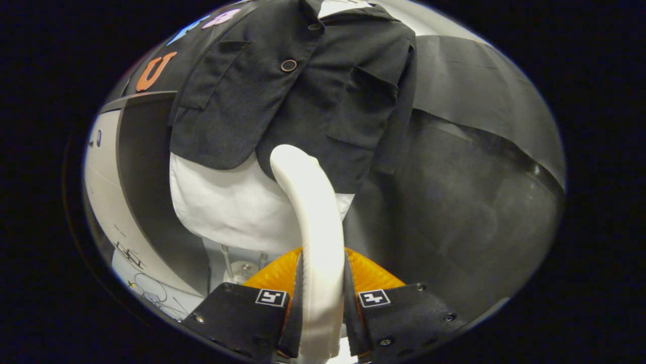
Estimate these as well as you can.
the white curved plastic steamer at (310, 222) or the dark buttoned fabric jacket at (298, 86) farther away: dark buttoned fabric jacket
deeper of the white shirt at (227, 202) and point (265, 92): white shirt at (227, 202)
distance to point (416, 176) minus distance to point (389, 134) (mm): 220
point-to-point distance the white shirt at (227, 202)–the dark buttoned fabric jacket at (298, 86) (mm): 208
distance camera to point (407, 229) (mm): 471
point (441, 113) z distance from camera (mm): 371
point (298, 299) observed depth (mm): 65
